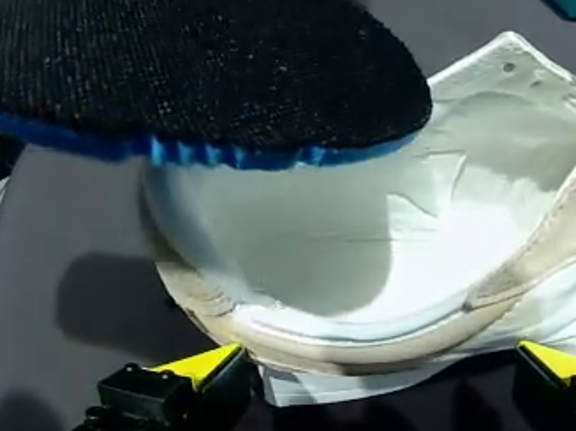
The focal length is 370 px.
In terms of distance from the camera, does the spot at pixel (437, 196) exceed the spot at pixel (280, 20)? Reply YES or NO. YES
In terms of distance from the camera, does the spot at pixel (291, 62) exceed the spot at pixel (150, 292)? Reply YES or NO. NO
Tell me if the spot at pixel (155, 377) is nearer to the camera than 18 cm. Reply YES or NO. YES
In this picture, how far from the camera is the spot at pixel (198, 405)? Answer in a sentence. The image puts the spot at pixel (198, 405) at a depth of 8.2 cm.
